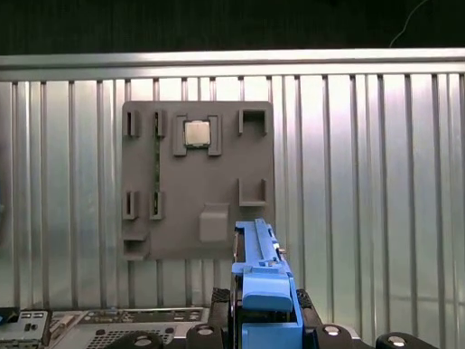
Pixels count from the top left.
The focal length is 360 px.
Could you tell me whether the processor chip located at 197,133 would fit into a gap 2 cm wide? nope
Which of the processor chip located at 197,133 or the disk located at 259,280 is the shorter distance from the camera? the disk
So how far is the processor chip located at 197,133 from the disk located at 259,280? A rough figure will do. 37 cm
